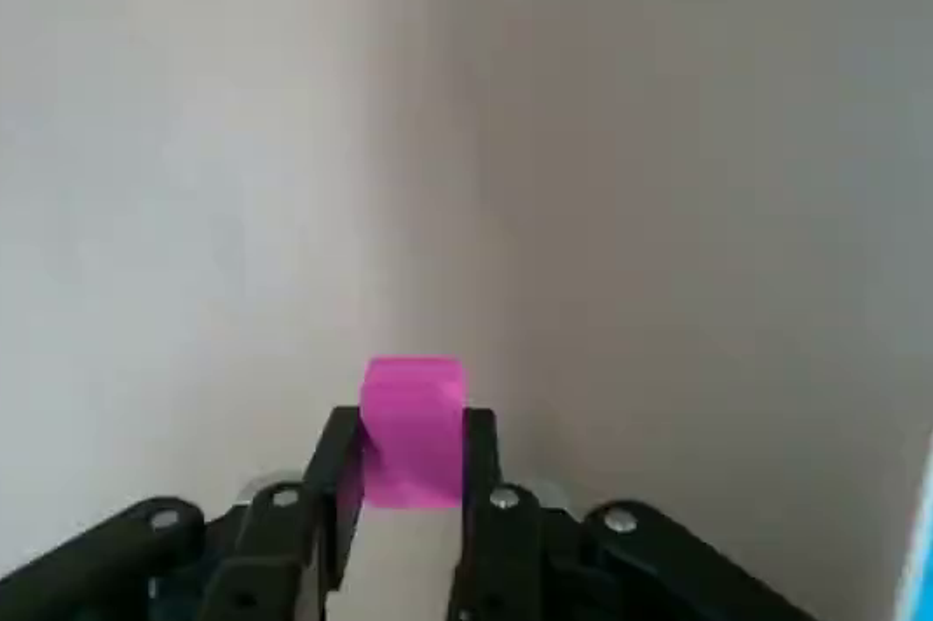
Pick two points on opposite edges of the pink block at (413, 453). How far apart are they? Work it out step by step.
Physical size ≈ 3.3 cm
Opposite edges: (413, 358), (413, 508)
Size in pixels = 508 - 358 = 150 px
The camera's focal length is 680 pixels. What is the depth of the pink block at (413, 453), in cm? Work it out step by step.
Depth = focal length · physical size / size in pixels = 680 · 3.3 / 150 = 15.0 cm
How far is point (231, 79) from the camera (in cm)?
22.0
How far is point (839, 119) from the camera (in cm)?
21.4
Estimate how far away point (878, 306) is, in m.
0.231
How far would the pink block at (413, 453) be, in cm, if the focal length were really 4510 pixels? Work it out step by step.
Depth = focal length · physical size / size in pixels = 4510 · 3.3 / 150 = 99.2 cm
